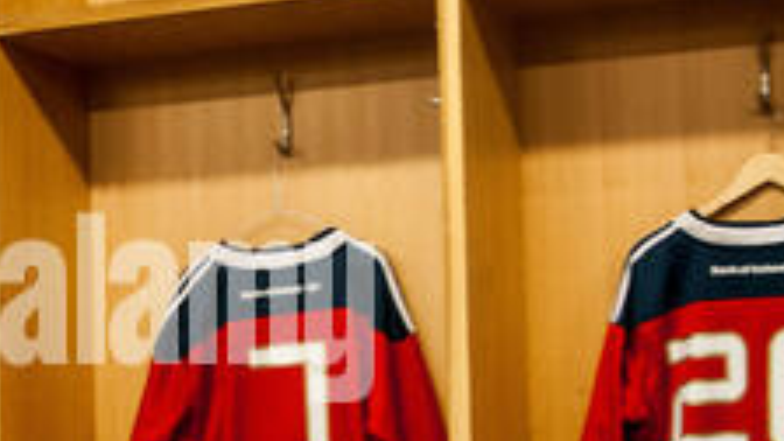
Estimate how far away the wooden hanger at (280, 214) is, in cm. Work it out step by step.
Edge pixels: (291, 77), (244, 247)
Physical size ≈ 29.3 cm
Size in the image = √((291 − 244)² + (247 − 77)²) = 176 px
Focal length ≈ 1590 px
Distance from the camera = focal length × physical size / size in the image = 1590 × 29.3 / 176 = 264.7 cm
